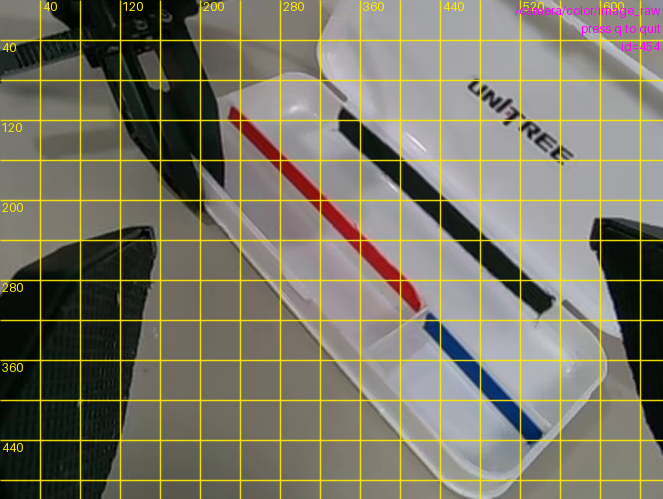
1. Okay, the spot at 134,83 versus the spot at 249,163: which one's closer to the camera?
The spot at 134,83
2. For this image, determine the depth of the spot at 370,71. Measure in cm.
Approximately 31.5 cm
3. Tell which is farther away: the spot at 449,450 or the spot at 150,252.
The spot at 449,450
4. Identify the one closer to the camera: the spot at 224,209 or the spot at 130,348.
The spot at 130,348
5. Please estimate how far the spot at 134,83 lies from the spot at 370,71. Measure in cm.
Approximately 11.8 cm
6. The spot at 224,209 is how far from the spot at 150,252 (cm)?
Approximately 16.5 cm
